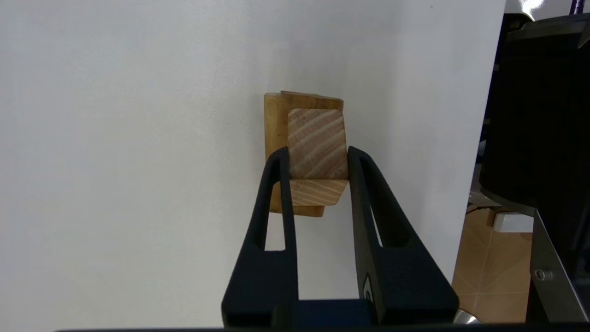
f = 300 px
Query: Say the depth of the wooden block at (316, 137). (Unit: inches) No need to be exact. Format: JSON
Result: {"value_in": 5}
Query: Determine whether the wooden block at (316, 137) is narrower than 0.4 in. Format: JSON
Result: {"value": false}
